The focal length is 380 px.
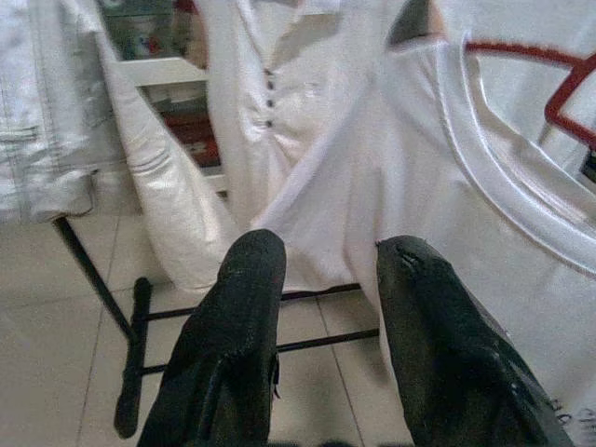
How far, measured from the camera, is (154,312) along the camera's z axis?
891mm

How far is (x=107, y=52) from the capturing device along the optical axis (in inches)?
13.03

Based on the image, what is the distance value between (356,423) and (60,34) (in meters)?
0.75

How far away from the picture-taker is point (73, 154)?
37.5 cm

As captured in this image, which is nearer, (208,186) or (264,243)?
(264,243)

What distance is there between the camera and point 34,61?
0.32 m

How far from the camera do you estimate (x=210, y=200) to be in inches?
18.37

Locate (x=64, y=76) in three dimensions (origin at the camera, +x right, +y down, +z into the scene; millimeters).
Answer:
(-208, -131, 333)

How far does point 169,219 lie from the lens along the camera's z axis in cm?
46.2

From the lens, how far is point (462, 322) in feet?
0.21

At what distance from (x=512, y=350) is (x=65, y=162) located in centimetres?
42.3

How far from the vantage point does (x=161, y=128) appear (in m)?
0.37

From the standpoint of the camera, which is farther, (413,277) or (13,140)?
(13,140)

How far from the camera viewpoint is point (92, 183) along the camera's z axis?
1.351ft

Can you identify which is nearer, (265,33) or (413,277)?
(413,277)

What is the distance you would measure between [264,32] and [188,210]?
0.734 feet

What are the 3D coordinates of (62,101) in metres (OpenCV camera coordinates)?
(-0.215, -0.112, 0.343)

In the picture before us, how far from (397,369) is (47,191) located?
0.42 meters

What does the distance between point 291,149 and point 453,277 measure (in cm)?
41.9

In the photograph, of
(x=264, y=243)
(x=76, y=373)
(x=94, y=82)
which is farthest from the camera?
(x=76, y=373)

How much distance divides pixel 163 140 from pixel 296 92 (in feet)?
0.55

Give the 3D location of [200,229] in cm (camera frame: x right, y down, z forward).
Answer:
(-12.2, 0.7, 46.6)

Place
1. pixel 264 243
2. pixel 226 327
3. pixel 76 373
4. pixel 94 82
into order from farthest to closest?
pixel 76 373, pixel 94 82, pixel 264 243, pixel 226 327
